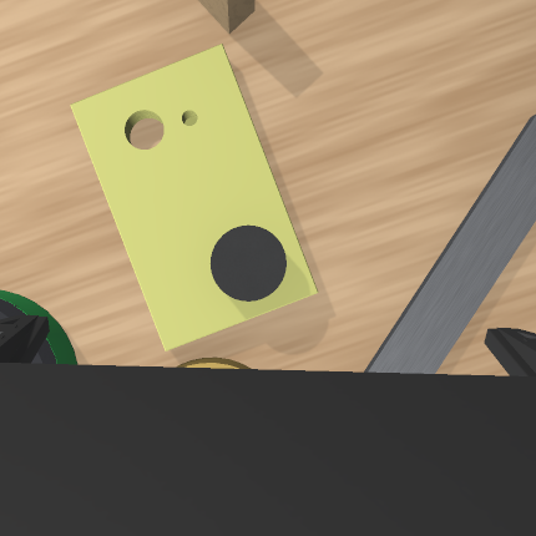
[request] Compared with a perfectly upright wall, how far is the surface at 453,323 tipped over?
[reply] Approximately 90°.
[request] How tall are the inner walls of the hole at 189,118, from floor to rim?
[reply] Approximately 1.1 cm.
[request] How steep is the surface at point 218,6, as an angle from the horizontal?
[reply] Approximately 90°.
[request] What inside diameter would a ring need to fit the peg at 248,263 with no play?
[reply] Approximately 3.2 cm.
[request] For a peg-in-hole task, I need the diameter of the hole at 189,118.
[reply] Approximately 0.7 cm.
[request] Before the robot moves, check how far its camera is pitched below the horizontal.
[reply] Approximately 87°.
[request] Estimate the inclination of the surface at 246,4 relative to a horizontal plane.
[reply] Approximately 90°.
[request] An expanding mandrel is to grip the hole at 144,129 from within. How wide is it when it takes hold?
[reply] Approximately 1.8 cm.
